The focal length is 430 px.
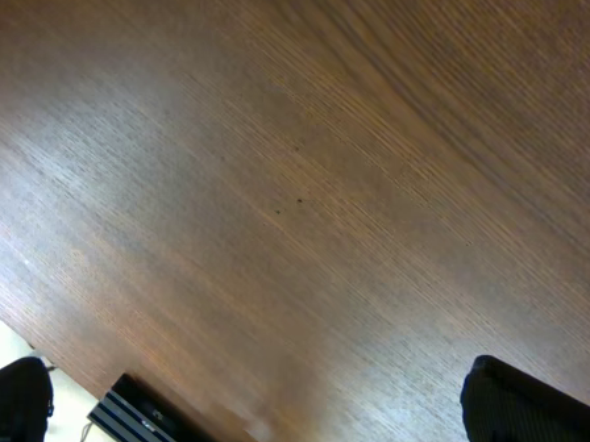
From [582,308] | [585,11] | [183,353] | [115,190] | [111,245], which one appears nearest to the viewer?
[585,11]

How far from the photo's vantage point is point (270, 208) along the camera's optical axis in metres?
0.279

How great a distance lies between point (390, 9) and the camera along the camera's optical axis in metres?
0.222

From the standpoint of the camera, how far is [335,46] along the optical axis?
0.234 meters

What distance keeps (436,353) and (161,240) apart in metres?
0.207

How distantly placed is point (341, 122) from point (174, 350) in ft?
0.759

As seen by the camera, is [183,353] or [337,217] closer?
[337,217]

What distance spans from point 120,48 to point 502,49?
218 millimetres

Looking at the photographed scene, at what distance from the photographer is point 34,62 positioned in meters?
0.280

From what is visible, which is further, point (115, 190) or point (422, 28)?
point (115, 190)

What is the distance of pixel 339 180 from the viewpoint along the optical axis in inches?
10.28

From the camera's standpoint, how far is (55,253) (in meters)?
0.341

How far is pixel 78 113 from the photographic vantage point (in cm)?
28.6

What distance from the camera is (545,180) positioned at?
0.771 feet

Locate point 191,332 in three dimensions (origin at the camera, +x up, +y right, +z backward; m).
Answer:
(-0.089, -0.083, -0.337)

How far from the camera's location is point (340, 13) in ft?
0.747

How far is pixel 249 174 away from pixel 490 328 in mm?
180

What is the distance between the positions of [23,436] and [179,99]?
0.222m

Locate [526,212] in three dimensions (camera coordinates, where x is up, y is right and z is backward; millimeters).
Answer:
(5, 127, -243)

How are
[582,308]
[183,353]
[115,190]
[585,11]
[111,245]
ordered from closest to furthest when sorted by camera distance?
[585,11]
[582,308]
[115,190]
[111,245]
[183,353]

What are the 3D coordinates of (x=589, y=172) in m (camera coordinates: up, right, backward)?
(0.025, 0.151, -0.229)

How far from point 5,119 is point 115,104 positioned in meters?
0.099

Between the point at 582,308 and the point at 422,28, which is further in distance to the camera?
the point at 582,308
